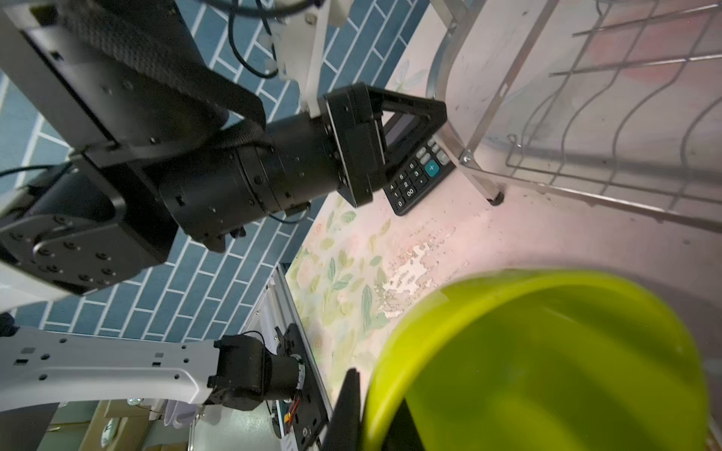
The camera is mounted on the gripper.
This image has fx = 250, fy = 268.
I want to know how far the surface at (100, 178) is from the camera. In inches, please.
The camera is 4.8 in from the surface at (100, 178).
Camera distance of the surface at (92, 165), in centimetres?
Its depth is about 11.8 cm.
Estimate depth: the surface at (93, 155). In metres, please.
It's 0.115 m away.
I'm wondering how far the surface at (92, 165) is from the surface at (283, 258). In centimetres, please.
It comes to 58.1 cm.
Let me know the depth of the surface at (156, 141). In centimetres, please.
Approximately 11.6 cm.
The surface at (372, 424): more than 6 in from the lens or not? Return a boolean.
false
